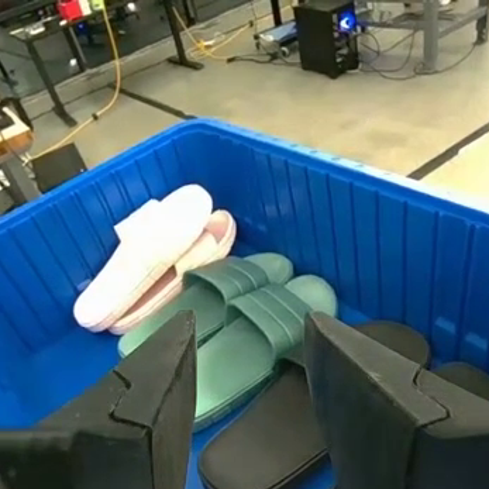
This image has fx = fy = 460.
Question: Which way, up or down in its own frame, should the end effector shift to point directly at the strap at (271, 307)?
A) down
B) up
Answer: A)

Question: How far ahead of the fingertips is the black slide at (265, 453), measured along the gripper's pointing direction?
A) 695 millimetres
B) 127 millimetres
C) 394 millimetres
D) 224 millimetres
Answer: D)

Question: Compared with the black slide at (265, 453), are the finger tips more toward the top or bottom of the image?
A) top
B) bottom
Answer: A)

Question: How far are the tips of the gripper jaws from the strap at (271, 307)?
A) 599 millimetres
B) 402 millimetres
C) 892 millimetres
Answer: B)

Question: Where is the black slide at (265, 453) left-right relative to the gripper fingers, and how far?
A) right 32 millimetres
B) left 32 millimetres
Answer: A)

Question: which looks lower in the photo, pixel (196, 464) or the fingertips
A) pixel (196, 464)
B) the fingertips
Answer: A)

